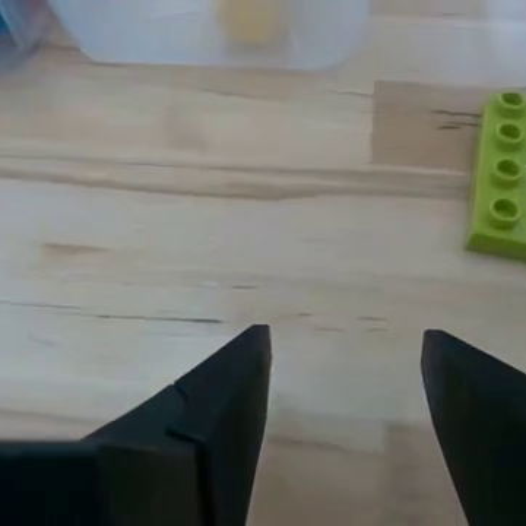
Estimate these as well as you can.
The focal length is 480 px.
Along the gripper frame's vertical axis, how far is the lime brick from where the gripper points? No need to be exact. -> Move 22 millimetres up.
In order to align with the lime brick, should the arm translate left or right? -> It's right for the lime brick.
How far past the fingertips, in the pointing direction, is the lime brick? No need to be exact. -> Still 50 millimetres.
